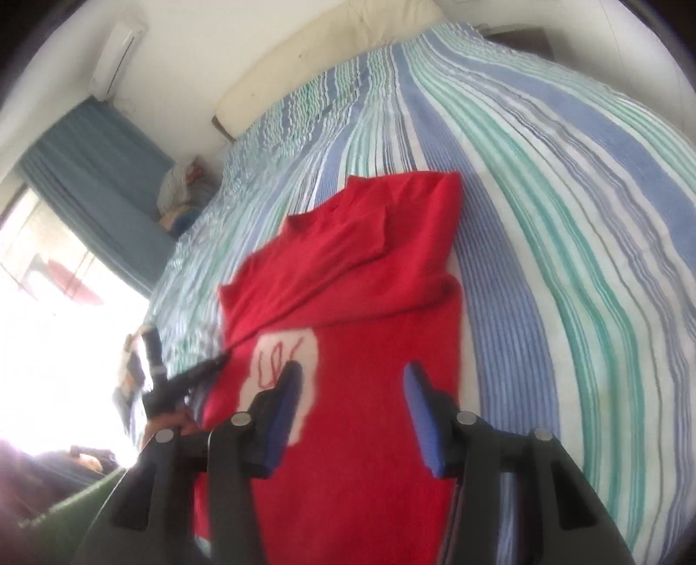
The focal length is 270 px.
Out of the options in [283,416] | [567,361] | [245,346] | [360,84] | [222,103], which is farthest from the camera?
[222,103]

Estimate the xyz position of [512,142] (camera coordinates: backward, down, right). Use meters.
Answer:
(-0.226, -0.177, 0.182)

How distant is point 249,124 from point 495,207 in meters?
1.834

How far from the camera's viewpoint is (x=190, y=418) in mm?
286

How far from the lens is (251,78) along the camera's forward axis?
3.857 feet

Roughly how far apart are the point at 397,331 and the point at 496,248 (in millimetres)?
106

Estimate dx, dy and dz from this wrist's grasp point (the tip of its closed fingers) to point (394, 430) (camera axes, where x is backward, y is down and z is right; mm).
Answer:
(-34, 52, 27)

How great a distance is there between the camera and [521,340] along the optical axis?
0.146m

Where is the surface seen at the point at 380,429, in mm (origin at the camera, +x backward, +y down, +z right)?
(-169, 91, 20)

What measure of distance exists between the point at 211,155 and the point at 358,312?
2361mm

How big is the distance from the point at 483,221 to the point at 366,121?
50.3cm

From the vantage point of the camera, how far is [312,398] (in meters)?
0.218

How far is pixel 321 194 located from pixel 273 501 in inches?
16.67

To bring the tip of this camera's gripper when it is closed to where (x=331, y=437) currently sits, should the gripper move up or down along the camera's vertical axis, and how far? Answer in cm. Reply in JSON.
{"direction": "down", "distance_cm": 7.0}

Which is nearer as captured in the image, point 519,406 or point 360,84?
point 519,406

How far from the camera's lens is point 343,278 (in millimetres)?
273

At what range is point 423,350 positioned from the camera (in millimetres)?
183

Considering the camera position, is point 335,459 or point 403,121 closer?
point 335,459

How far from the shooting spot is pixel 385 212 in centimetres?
28.1

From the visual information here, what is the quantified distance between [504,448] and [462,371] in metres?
0.101

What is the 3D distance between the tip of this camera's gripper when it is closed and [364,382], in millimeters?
74

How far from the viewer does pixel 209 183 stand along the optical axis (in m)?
2.018

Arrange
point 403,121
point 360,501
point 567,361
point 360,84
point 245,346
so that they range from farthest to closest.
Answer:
point 360,84 → point 403,121 → point 245,346 → point 360,501 → point 567,361

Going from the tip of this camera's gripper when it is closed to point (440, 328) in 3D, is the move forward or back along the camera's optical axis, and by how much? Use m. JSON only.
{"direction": "forward", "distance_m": 0.055}

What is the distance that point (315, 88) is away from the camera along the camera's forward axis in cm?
108.7

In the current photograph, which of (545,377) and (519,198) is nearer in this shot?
(545,377)

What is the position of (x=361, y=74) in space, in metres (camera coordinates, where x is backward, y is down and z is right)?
(-0.924, -1.042, 0.044)
